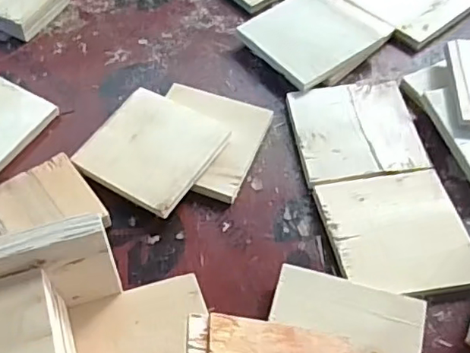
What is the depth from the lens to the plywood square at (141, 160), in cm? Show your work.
Opposite edges: (187, 107), (117, 194)
Physical size parallel to the image plane ≈ 8.5 cm
Size in pixels = √((187 - 117)² + (194 - 107)²) = 112 px
Focal length ≈ 560 px
Distance = focal length · physical size / size in pixels = 560 · 8.5 / 112 = 42.5 cm
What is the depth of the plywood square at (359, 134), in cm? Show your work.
Opposite edges: (294, 140), (413, 122)
Physical size parallel to the image plane ≈ 9.4 cm
Size in pixels = √((413 - 294)² + (140 - 122)²) = 120 px
Distance = focal length · physical size / size in pixels = 560 · 9.4 / 120 = 43.9 cm
